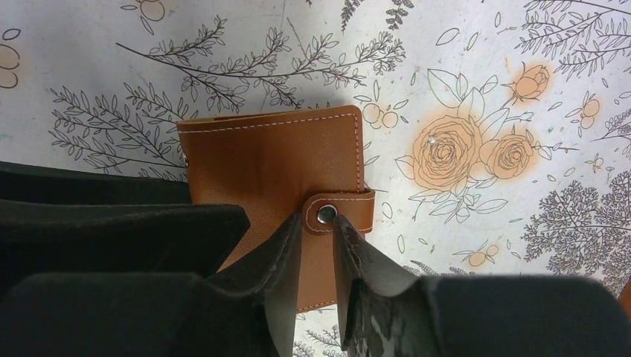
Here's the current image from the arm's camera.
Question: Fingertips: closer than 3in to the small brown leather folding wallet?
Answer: Yes

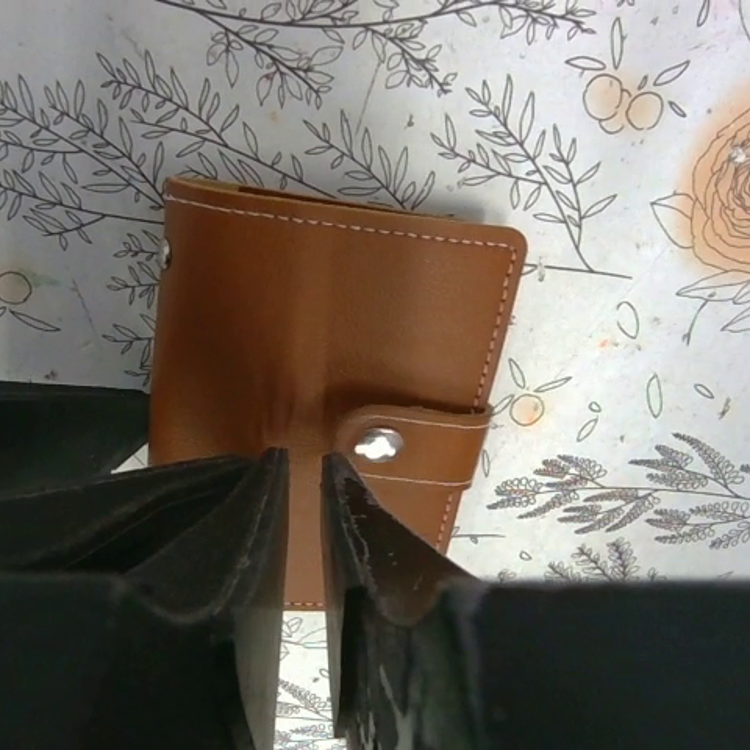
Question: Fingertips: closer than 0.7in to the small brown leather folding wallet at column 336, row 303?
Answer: No

